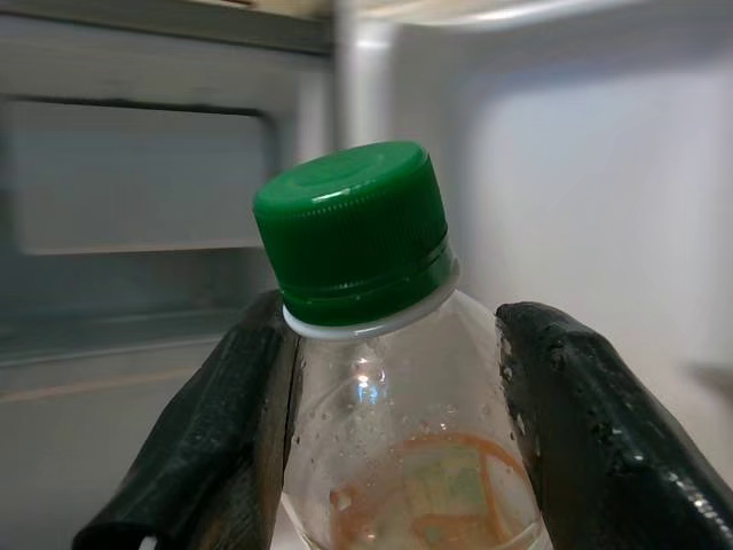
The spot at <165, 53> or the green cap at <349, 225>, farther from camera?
the spot at <165, 53>
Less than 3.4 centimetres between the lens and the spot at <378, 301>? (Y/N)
N
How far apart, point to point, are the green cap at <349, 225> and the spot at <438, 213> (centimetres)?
around 1.5 centimetres
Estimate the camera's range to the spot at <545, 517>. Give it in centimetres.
around 8.2 centimetres
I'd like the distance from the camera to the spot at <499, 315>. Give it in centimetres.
around 9.1 centimetres
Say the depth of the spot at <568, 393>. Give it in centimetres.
around 6.6 centimetres
